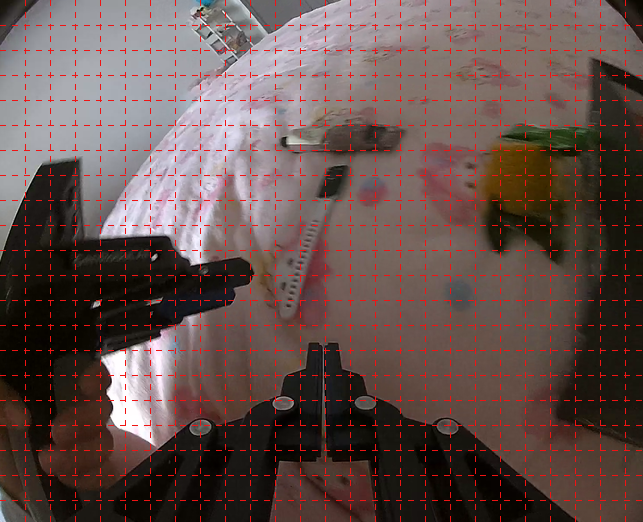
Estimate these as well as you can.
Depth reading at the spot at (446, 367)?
12.2 centimeters

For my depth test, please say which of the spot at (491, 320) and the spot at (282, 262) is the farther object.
the spot at (282, 262)

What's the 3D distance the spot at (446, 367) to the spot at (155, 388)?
25.9 centimeters

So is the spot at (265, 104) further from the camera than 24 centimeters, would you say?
yes

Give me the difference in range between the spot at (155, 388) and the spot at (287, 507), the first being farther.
10.2 centimeters

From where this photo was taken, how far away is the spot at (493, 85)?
19.5 centimeters

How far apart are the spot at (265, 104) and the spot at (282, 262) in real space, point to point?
30.7 centimeters

